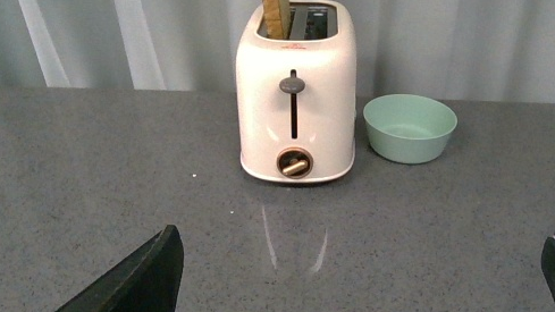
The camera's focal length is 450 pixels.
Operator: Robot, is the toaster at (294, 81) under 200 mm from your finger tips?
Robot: no
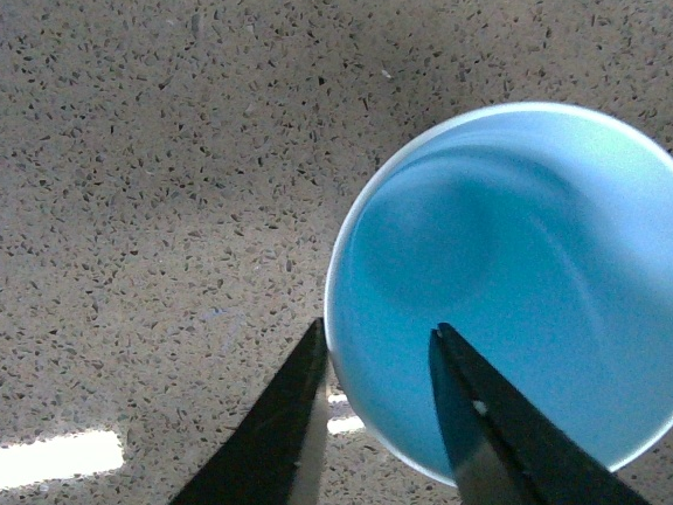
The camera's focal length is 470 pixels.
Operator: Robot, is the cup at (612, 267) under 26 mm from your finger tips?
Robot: no
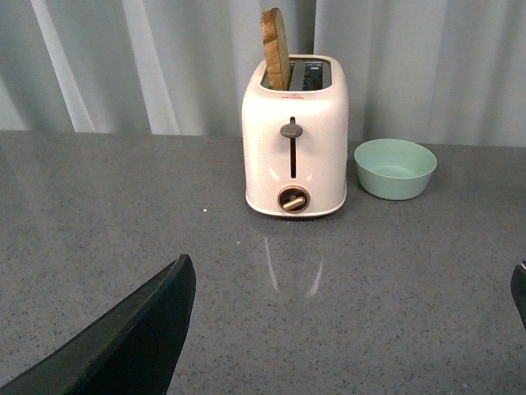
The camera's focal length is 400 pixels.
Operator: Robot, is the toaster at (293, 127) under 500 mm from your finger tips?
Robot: yes
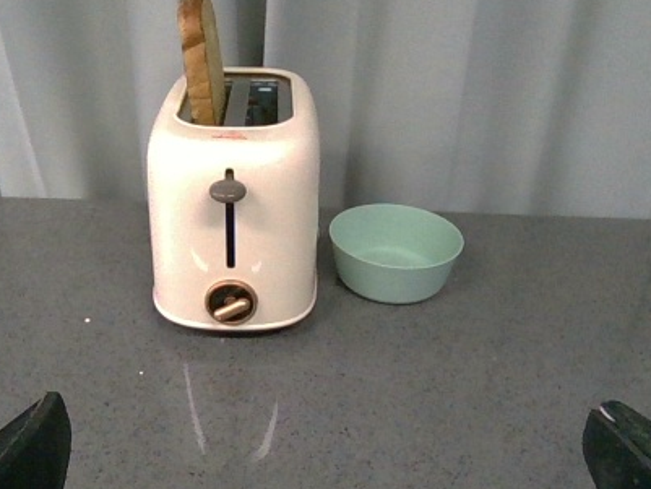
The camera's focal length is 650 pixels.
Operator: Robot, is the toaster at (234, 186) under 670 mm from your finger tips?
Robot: yes
